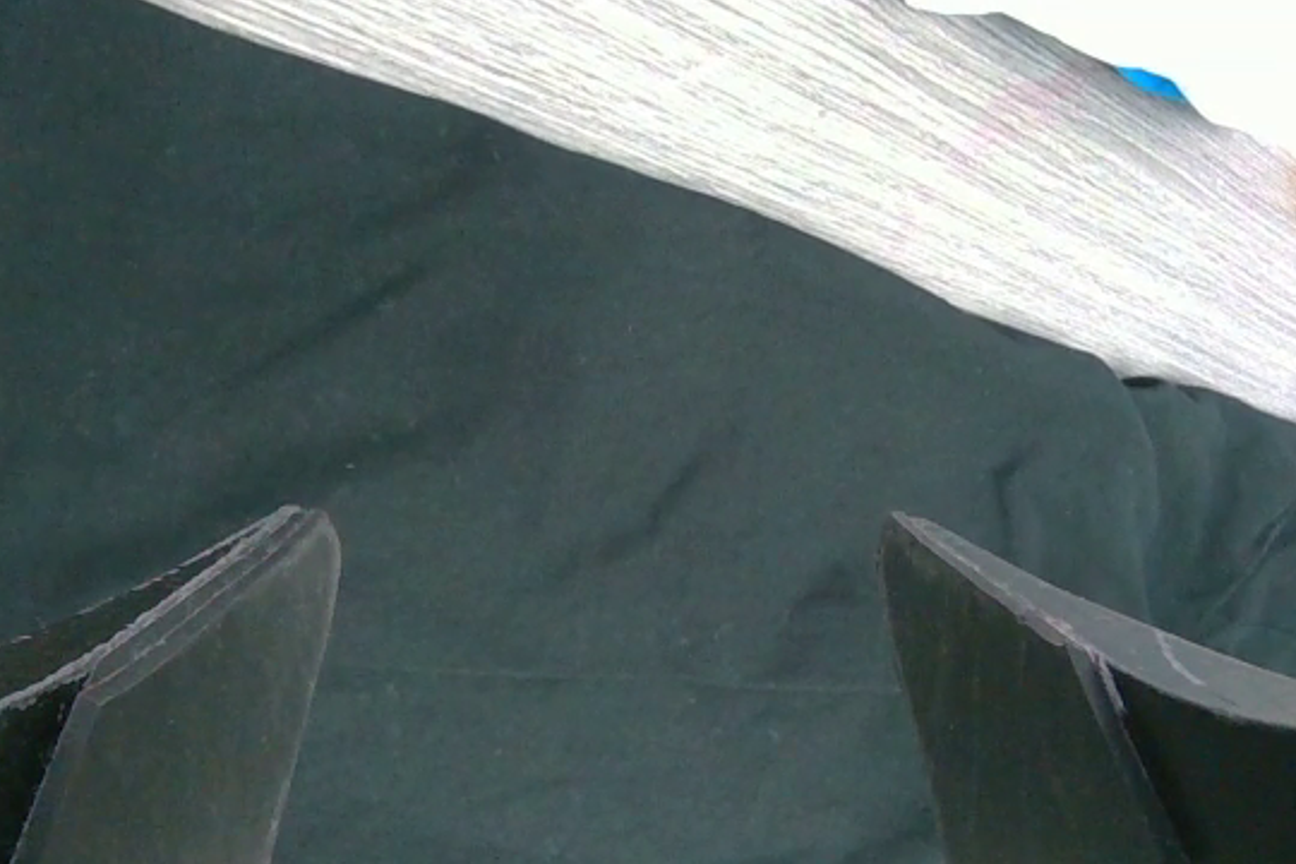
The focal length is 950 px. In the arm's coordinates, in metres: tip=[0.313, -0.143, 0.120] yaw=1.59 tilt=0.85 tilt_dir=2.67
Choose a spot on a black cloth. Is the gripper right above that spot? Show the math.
Black cloth: at (195, 279)
Spot straight below the gripper: (415, 436)
Gap right in the image ≈ -0.048 m
Gap up in the image ≈ 0.040 m
Image right, in the arm's axes = (cos(yaw), sin(yaw)) = (cos(1.59), sin(1.59)) = (-0.019, 1.000)
Image up, in the arm's axes = (-sin(yaw), cos(yaw)) = (-1.000, -0.019)
Move = gap right × image right + gap up × image up = -0.048 × (-0.019, 1.000) + 0.040 × (-1.000, -0.019) = (-0.039, -0.049) m
Goal = tip + move = (0.313, -0.143) + (-0.039, -0.049) = (0.274, -0.192) m
Length of the move = √((-0.039)² + (-0.049)²) = 0.063 m
Lined up (within 0.02 m)? 0.063 ≥ 0.02, so no
